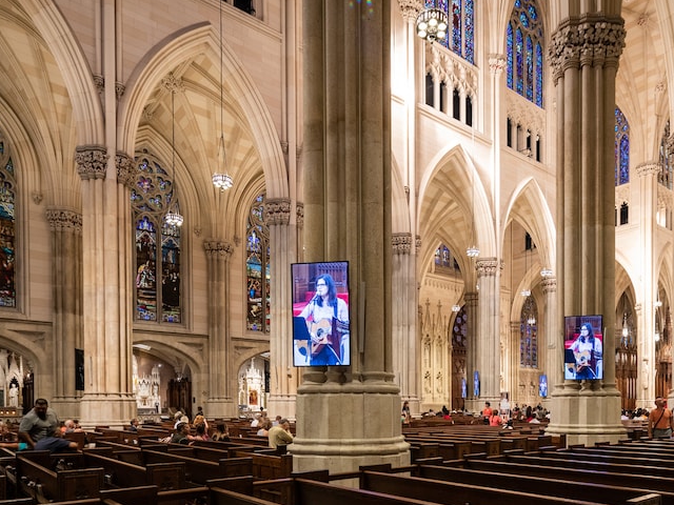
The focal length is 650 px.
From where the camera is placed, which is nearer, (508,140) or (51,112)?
(51,112)

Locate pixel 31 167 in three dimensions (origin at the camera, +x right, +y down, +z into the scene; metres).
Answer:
(-11.45, -3.19, 26.53)

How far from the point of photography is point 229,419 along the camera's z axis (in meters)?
24.2

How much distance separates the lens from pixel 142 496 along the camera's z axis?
16.1ft

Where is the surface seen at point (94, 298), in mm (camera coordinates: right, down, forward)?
(-6448, 1245, 18550)

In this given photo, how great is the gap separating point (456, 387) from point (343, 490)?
36.5m

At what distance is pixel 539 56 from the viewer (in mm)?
32281

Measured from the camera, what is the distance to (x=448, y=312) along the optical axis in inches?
1566

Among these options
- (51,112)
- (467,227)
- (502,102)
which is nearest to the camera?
(51,112)

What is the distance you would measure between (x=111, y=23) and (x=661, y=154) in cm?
2946

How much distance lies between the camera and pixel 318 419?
7.86 meters

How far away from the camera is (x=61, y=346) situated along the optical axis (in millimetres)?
25329

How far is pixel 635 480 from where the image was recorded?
210 inches

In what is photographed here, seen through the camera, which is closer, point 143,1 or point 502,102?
point 143,1

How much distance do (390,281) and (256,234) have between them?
2563 cm

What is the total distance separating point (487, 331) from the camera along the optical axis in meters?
27.5

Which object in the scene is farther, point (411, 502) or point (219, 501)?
point (219, 501)

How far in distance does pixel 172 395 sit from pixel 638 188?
26.0 metres

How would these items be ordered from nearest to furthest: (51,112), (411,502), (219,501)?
(411,502), (219,501), (51,112)

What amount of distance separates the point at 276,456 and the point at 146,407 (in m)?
24.7

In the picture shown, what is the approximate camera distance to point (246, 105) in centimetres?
2219

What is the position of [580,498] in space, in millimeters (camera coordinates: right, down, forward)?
(1951, 1975, 4999)

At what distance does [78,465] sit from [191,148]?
71.9ft
